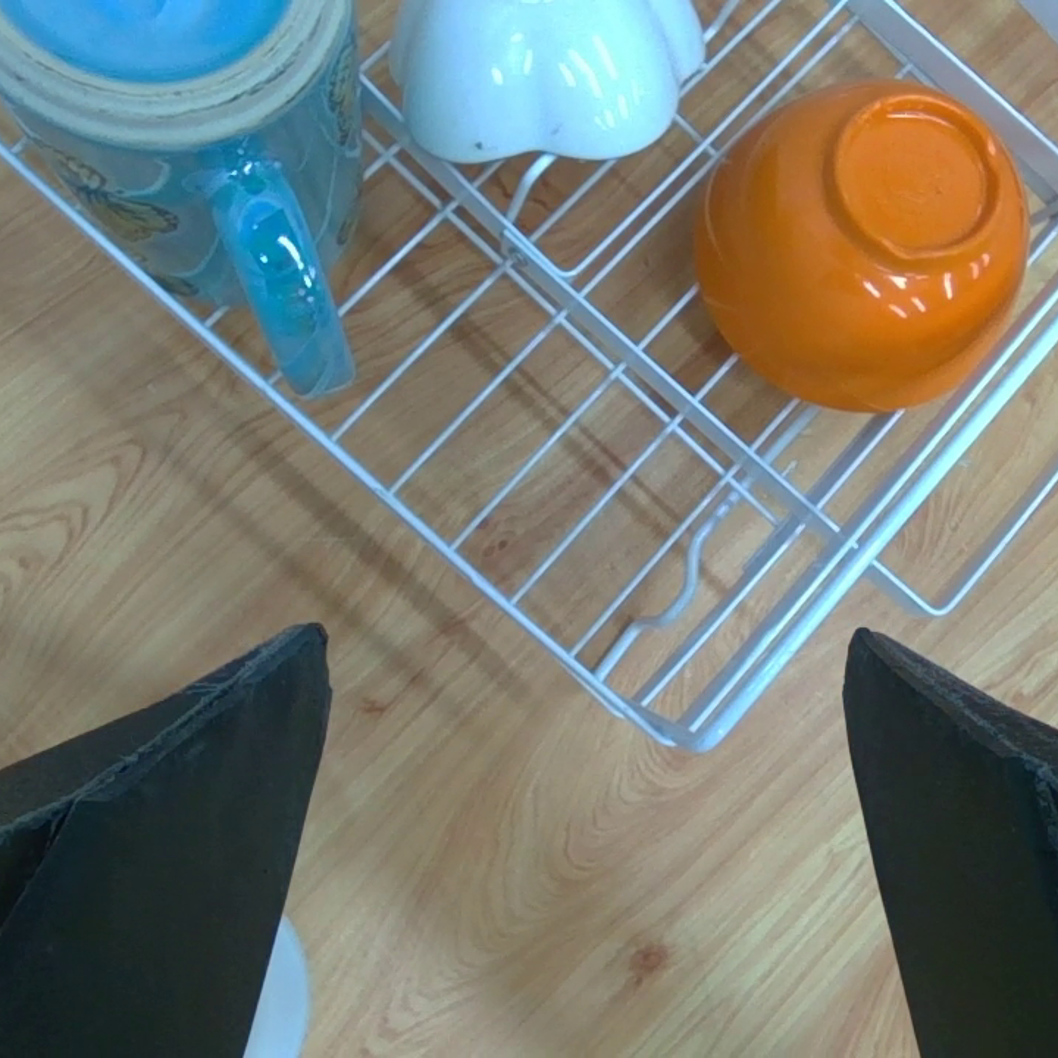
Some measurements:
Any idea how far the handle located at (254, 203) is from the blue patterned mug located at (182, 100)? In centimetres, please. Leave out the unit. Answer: 2.6
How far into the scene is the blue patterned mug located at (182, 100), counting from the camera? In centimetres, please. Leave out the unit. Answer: 19.6
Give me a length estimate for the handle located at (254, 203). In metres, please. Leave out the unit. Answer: 0.063
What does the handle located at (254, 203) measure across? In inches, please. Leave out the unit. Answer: 0.7
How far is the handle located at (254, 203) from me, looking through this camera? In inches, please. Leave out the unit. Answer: 8.5
